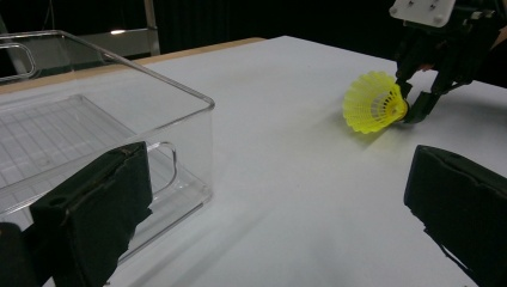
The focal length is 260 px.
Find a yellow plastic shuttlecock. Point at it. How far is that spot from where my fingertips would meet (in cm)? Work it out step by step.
Where the fingertips would meet: pixel (275, 160), depth ~ 11.4 cm
Yellow plastic shuttlecock: pixel (373, 102), depth ~ 28.5 cm
Ahead = object depth - fingertip depth = 28.5 - 11.4 = 17.1 cm
Right of the fingertips ~ 12.2 cm
Down from the fingertips ~ -5.3 cm
Distance = sqrt(ahead**2 + right**2 + down**2) = sqrt(17.1**2 + 12.2**2 + (-5.3)**2) = 21.7 cm
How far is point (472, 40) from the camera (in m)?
0.246
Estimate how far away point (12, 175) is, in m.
0.202
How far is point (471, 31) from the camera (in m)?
0.245
